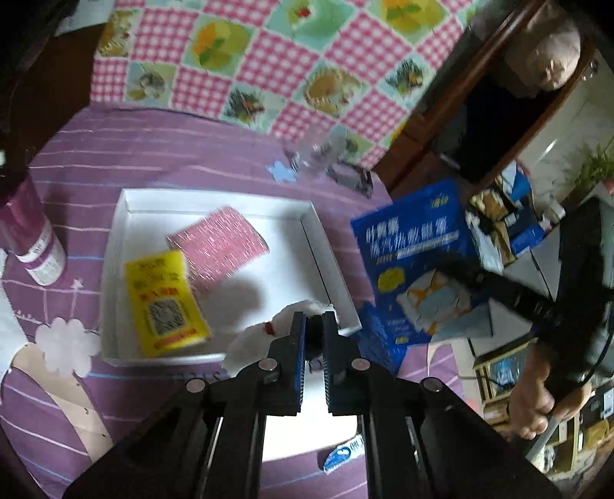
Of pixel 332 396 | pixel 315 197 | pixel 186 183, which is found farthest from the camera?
pixel 315 197

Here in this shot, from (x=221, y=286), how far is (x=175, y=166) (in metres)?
0.224

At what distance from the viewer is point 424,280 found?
16.9 centimetres

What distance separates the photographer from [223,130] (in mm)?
418

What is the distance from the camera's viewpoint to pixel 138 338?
0.159 m

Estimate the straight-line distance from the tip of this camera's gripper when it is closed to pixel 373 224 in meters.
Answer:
0.101

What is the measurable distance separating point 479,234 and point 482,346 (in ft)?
2.729

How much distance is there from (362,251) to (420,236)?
55 mm

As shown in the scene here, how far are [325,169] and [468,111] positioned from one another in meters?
0.460

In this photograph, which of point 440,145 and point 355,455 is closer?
point 355,455

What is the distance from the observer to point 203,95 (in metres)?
0.362

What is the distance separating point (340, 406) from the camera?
0.065 metres

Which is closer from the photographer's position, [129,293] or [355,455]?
[129,293]

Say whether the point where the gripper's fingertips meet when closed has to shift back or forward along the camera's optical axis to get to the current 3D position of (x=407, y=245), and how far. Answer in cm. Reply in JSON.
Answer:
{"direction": "forward", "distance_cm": 4.5}

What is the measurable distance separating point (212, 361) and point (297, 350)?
15.4 centimetres

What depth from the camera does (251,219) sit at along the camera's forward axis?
0.320 metres

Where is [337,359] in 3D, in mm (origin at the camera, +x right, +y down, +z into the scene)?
(9, 38, 83)

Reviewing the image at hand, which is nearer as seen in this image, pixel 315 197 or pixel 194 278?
pixel 194 278

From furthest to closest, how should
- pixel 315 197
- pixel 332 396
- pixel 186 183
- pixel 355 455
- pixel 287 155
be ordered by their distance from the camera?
1. pixel 287 155
2. pixel 315 197
3. pixel 186 183
4. pixel 355 455
5. pixel 332 396

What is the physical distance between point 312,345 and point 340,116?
491mm

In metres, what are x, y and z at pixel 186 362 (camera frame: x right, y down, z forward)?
(-0.110, 0.091, 0.169)

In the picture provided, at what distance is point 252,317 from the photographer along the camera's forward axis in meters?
0.245

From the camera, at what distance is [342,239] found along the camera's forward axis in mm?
393

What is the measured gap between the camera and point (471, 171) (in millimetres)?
556

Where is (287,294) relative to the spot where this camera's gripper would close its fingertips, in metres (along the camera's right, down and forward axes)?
(-0.030, 0.010, 0.151)

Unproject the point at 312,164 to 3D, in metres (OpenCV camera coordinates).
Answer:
(-0.001, -0.177, 0.424)

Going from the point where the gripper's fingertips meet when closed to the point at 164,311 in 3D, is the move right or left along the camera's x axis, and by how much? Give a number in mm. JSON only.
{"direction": "left", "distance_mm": 134}
